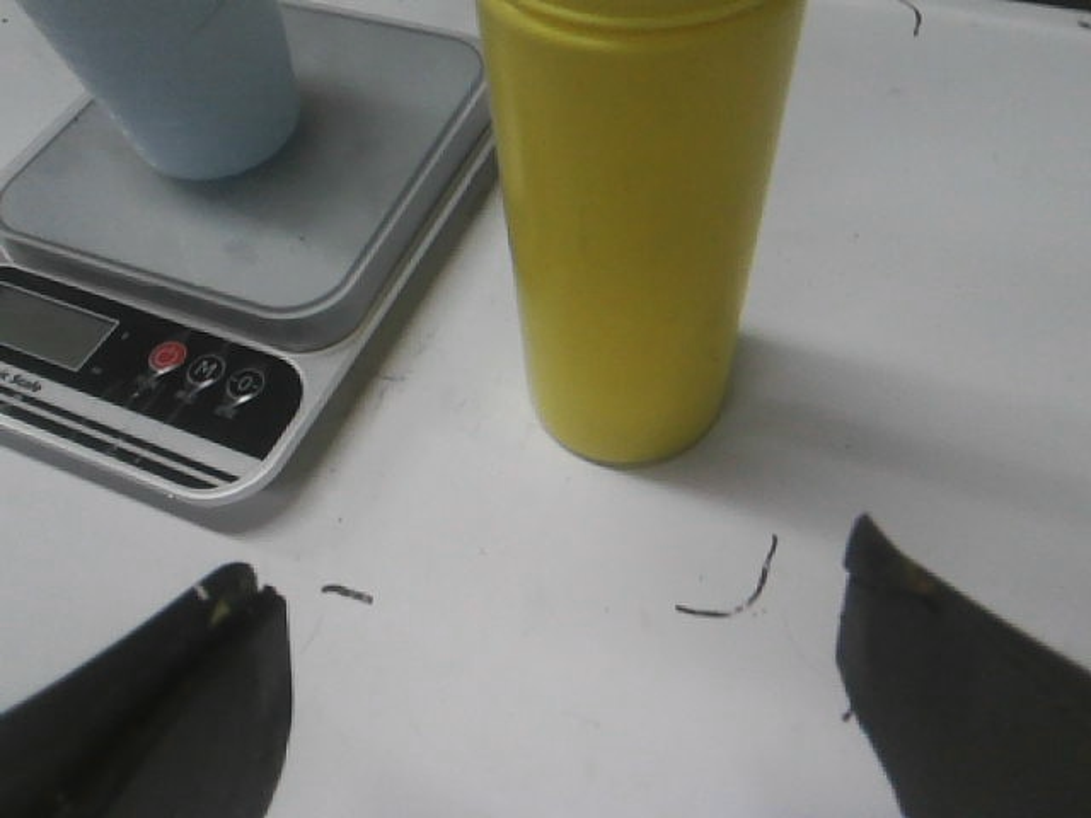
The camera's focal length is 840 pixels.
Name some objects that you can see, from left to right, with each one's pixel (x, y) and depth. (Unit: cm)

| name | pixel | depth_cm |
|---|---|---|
| digital kitchen scale | [171, 338] | 27.5 |
| light blue cup | [200, 89] | 25.5 |
| yellow cylindrical container | [636, 138] | 15.7 |

